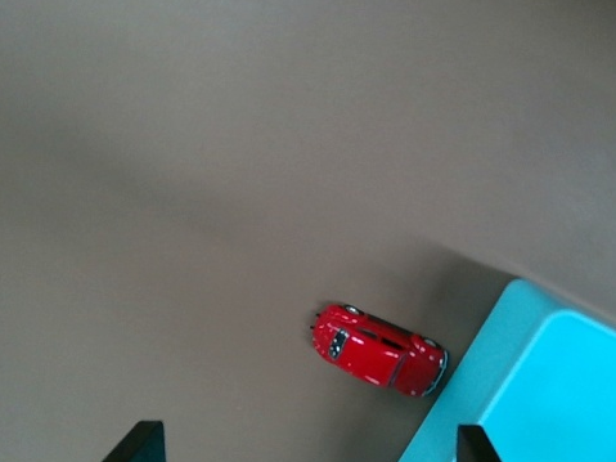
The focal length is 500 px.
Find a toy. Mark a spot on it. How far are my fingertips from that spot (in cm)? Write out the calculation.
Where the fingertips would meet: pixel (315, 435), depth ~ 16.4 cm
Toy: pixel (383, 354), depth ~ 35.9 cm
Ahead = object depth - fingertip depth = 35.9 - 16.4 = 19.5 cm
Right of the fingertips ~ 3.7 cm
Down from the fingertips ~ 1.2 cm
Distance = sqrt(ahead**2 + right**2 + down**2) = sqrt(19.5**2 + 3.7**2 + 1.2**2) = 19.9 cm
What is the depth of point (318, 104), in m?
0.34
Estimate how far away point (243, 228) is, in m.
0.37
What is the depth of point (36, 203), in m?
0.37
